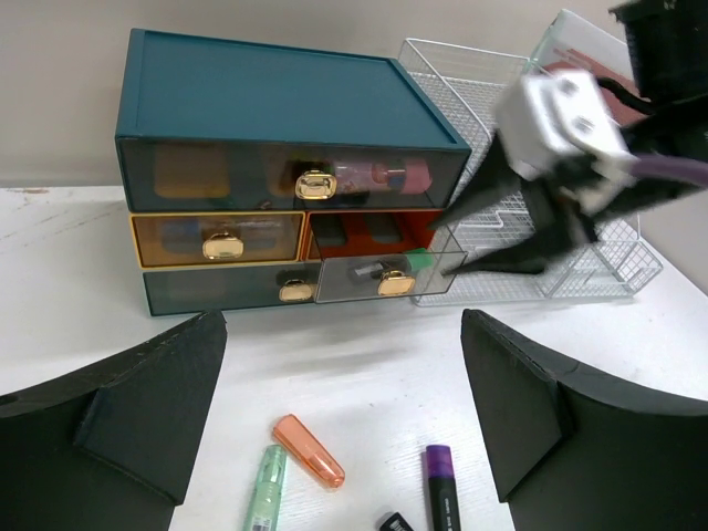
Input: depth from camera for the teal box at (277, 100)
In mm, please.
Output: About 429 mm
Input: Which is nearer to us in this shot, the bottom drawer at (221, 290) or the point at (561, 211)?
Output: The point at (561, 211)
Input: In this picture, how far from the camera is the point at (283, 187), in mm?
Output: About 410 mm
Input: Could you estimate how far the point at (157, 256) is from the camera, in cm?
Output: About 42.4 cm
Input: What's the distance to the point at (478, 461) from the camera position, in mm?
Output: About 453 mm
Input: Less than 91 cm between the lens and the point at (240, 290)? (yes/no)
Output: Yes
